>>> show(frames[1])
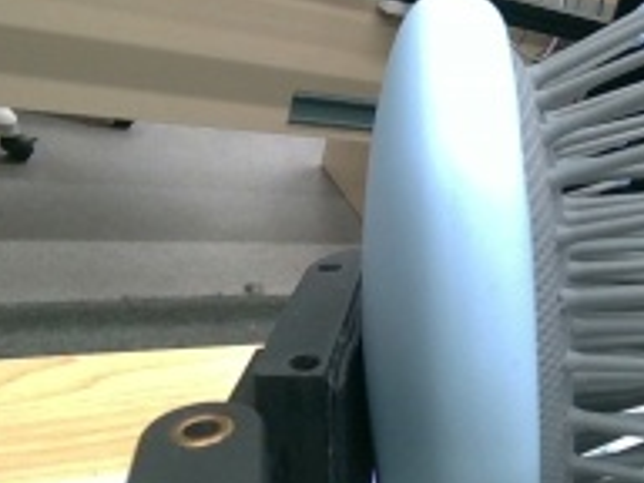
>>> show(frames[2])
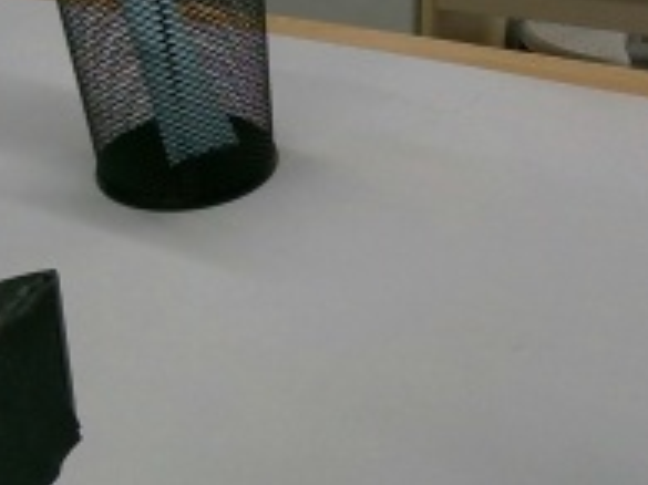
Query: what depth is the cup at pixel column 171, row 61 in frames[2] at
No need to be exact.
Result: 0.27 meters.
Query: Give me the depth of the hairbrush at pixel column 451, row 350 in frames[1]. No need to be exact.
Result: 0.07 meters.
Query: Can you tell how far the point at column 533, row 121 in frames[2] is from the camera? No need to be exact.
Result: 0.37 meters.
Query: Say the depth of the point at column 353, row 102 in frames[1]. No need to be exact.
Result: 1.45 meters.
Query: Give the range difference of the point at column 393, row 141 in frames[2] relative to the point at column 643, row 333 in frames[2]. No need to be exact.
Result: 0.12 meters.
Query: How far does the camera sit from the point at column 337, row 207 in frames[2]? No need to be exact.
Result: 0.30 meters.
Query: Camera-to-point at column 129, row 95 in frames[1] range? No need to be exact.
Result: 1.32 meters.
